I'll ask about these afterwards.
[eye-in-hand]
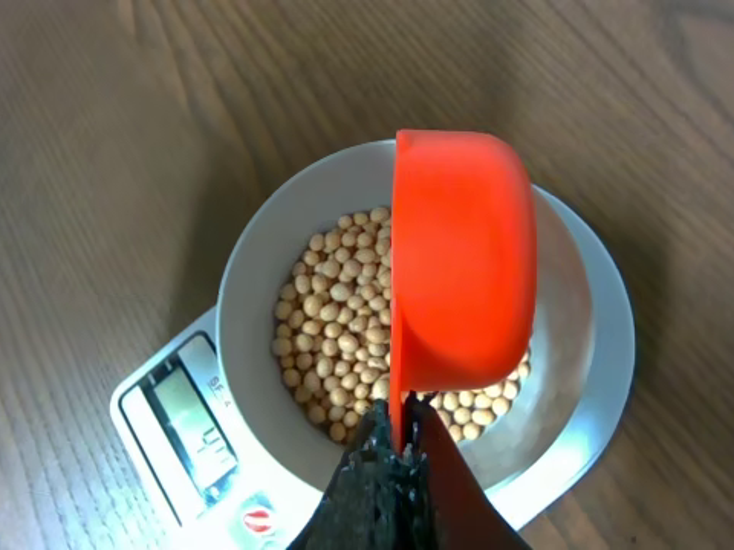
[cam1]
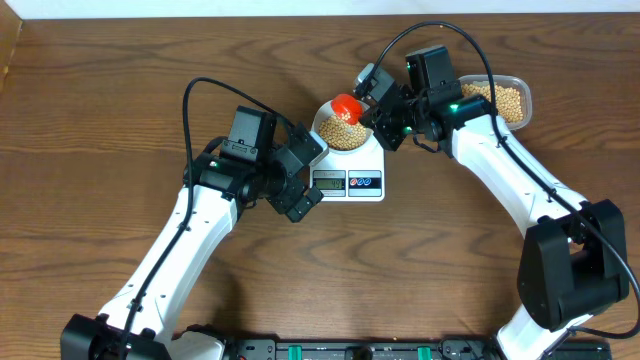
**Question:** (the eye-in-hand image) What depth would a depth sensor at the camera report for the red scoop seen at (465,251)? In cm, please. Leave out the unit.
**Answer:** 9

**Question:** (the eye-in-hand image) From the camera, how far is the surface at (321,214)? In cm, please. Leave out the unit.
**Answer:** 19

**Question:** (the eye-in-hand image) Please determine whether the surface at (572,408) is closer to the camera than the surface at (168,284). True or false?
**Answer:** True.

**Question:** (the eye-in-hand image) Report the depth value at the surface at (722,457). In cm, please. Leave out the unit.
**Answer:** 20

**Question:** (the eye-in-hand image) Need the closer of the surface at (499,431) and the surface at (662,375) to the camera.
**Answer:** surface at (499,431)

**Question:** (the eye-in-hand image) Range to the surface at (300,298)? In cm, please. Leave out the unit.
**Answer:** 19

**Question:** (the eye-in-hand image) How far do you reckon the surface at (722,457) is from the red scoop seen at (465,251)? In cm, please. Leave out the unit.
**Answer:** 19

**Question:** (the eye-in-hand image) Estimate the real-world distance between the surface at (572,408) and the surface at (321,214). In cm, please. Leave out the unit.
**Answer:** 11

